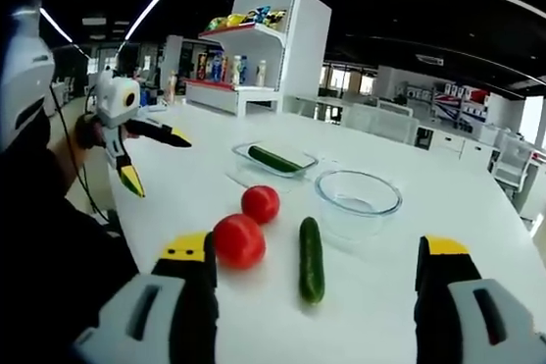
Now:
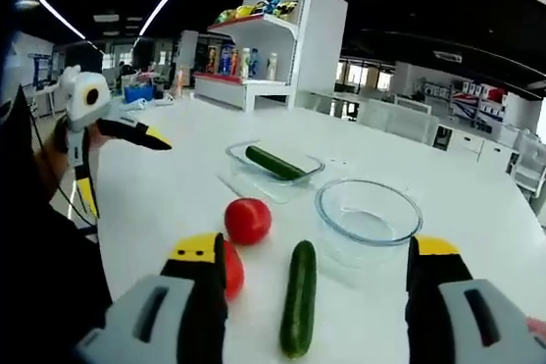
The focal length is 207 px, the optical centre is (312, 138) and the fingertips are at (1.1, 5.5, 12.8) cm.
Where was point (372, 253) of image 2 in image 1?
[365, 226]
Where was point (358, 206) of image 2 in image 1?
[349, 193]
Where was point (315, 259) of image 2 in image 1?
[318, 231]
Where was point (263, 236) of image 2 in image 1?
[274, 216]
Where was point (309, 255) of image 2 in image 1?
[313, 228]
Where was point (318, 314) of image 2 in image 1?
[326, 273]
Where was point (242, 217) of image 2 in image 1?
[257, 200]
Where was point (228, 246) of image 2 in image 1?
[248, 224]
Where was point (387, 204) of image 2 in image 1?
[374, 190]
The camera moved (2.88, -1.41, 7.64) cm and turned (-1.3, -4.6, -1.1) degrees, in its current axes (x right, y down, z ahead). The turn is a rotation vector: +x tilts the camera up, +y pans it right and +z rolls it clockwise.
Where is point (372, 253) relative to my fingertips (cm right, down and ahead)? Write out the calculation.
Match in image 1: (365, 226)
Lens distortion: too large to triangulate
Estimated depth ~ 27.4 cm
Right of the camera ~ 9.1 cm
Down from the camera ~ 17.7 cm
From the fingertips = (right, down, depth) - fingertips = (9.1, 17.7, 27.4) - (1.1, 5.5, 12.8) = (8.0, 12.2, 14.6) cm
Between the fingers? no
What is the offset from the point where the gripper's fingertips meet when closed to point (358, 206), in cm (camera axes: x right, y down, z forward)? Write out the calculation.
Match in image 1: (349, 193)
Lens distortion: too large to triangulate
Estimated depth ~ 37.4 cm
Right of the camera ~ 8.7 cm
Down from the camera ~ 13.0 cm
From the fingertips = (right, down, depth) - fingertips = (8.7, 13.0, 37.4) - (1.1, 5.5, 12.8) = (7.6, 7.5, 24.6) cm
Between the fingers? no
